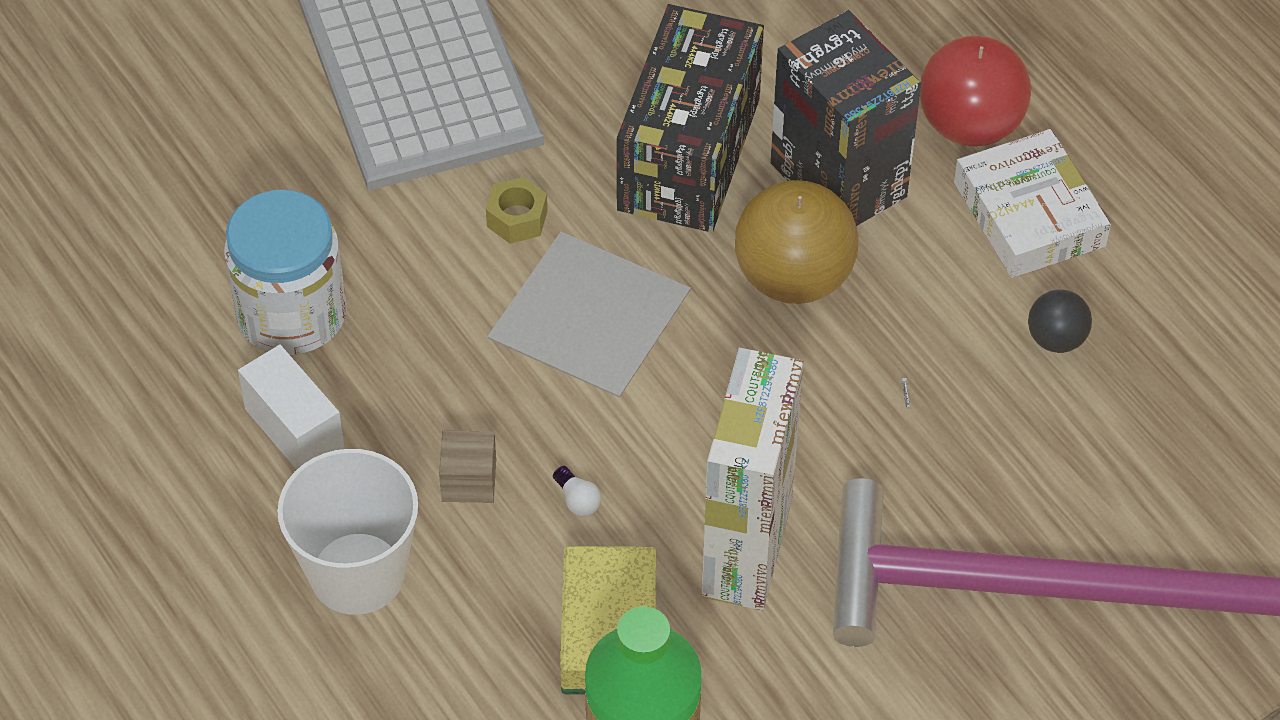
camera to the box located at (1031,203) distance pls
(in m)
=> 2.05 metres.
Taking depth into account, what's the distance between the point at (764,191) and the box located at (1031,203), in m?
=> 0.19 metres.
distance from the ball located at (1060,321) to the tile located at (589,314), in m?
=> 0.32 metres.
Estimate the camera's range to the ball located at (1060,321). (in m)
=> 1.98 metres.
What's the depth of the point at (280,334) in this frame, in m?
=> 1.98 metres.
Camera distance of the tile located at (589,314), in m?
=> 2.03 metres.
Please estimate how far the point at (11,404) lies from the point at (750,44). (in m)
=> 0.56 metres.
